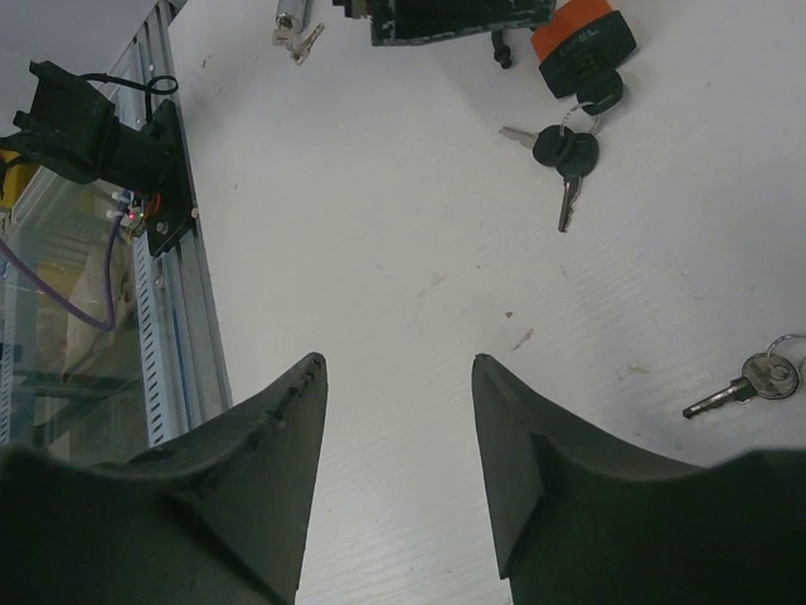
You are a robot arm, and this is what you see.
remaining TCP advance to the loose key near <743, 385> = 20 mm
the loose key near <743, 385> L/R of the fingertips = right
